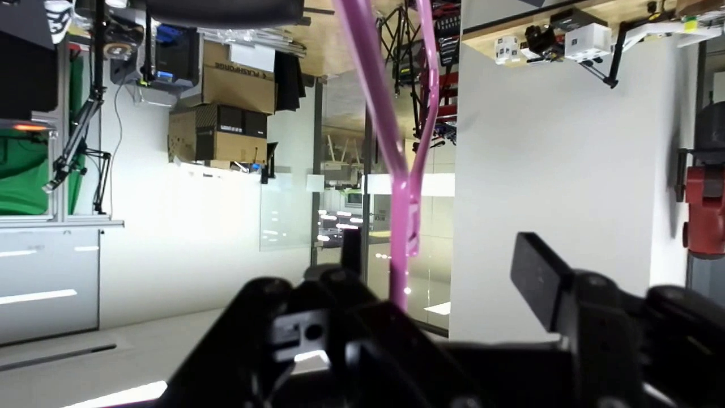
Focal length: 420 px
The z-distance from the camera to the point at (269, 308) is 11 cm.
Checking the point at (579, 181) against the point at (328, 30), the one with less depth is the point at (579, 181).
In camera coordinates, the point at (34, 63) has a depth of 191 cm.
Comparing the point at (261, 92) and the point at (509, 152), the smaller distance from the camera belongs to the point at (509, 152).
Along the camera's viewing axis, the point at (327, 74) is 476 cm out.
